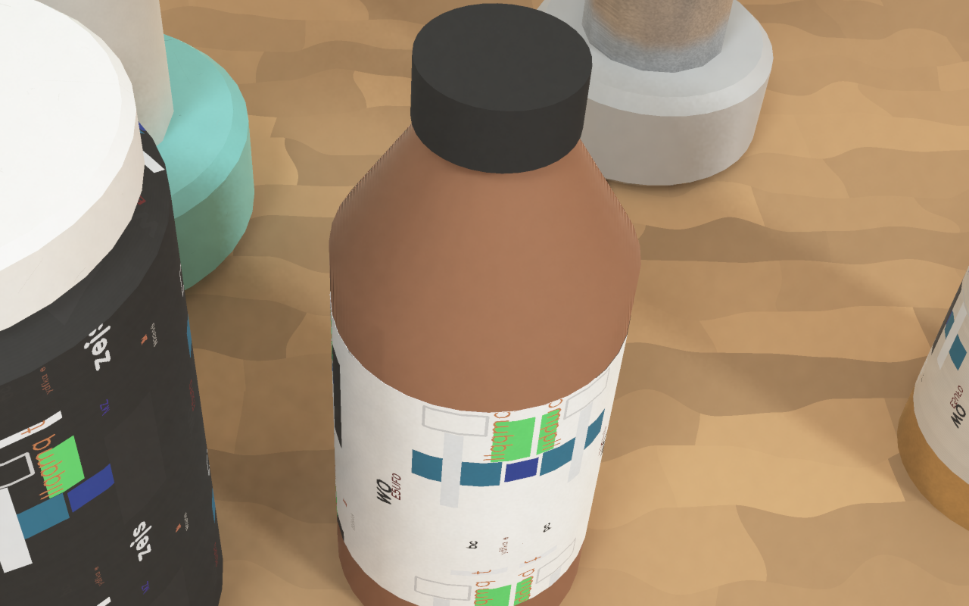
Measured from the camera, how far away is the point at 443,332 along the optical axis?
0.232 m

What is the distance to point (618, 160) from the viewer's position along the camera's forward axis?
0.408m

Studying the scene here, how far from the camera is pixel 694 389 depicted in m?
0.362

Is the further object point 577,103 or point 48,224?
point 577,103

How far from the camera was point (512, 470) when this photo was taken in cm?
25.7

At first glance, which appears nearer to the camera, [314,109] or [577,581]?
[577,581]

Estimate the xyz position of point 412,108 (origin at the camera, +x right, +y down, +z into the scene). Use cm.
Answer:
(-1.2, -3.3, 22.5)

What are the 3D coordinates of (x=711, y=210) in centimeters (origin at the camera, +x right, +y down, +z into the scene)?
(7.0, -2.9, 41.3)

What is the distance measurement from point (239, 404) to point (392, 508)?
9.0 cm

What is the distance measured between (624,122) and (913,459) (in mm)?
128

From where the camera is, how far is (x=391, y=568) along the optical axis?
288 millimetres

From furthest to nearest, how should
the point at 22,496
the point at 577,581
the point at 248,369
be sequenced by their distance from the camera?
1. the point at 248,369
2. the point at 577,581
3. the point at 22,496

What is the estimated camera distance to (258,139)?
0.423m

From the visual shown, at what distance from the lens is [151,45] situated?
345 mm

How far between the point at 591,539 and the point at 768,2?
0.252 meters

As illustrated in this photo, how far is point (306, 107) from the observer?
17.12 inches

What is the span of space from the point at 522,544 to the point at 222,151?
15.0 cm

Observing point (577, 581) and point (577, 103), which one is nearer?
point (577, 103)

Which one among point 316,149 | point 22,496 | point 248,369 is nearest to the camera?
point 22,496

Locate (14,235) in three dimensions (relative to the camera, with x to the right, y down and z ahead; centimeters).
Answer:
(-6.7, -0.9, 18.9)

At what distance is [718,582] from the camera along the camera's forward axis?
12.60 inches

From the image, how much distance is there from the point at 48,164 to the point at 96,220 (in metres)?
0.011

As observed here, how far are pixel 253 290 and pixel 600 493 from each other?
115 millimetres
